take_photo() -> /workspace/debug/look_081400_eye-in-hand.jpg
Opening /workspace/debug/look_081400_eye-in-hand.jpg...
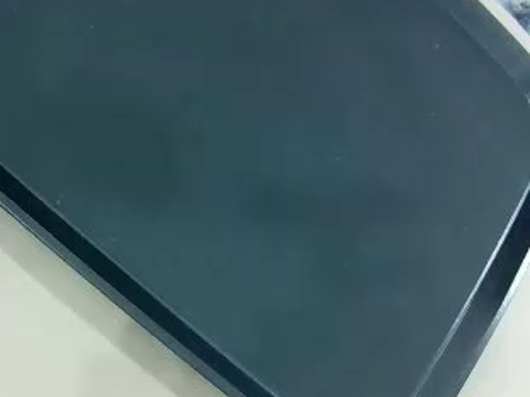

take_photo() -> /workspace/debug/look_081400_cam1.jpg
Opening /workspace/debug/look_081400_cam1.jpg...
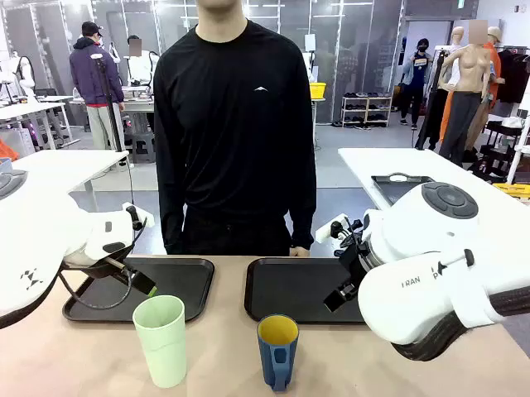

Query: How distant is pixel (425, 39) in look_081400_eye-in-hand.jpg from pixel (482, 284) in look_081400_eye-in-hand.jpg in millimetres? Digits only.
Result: 140
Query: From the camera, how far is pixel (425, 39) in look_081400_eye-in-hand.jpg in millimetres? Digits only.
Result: 339
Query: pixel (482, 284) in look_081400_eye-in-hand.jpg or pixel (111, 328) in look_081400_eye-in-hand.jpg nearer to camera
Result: pixel (111, 328) in look_081400_eye-in-hand.jpg
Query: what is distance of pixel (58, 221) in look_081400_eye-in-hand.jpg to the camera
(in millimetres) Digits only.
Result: 250
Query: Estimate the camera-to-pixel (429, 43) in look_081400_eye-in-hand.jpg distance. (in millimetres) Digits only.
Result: 340
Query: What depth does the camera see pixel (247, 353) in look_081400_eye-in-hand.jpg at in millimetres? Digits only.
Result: 266
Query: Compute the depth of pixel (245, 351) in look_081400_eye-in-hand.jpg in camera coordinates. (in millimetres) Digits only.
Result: 266
